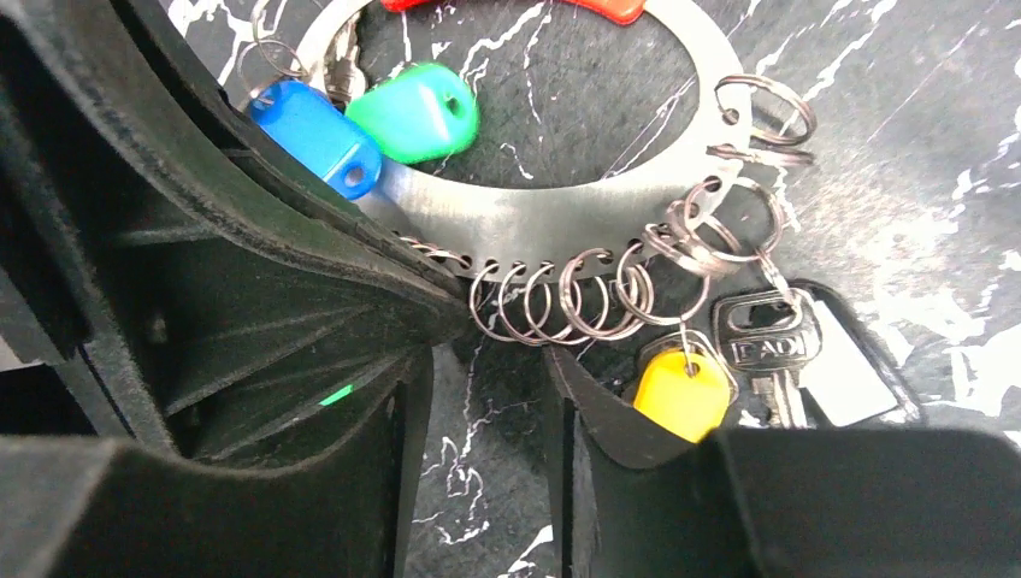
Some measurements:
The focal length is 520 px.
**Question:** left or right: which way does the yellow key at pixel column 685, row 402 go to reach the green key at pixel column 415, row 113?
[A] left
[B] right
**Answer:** A

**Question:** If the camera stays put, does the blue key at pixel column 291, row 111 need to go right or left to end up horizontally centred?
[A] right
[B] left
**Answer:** A

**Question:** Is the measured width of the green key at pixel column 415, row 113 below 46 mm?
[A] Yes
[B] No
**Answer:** A

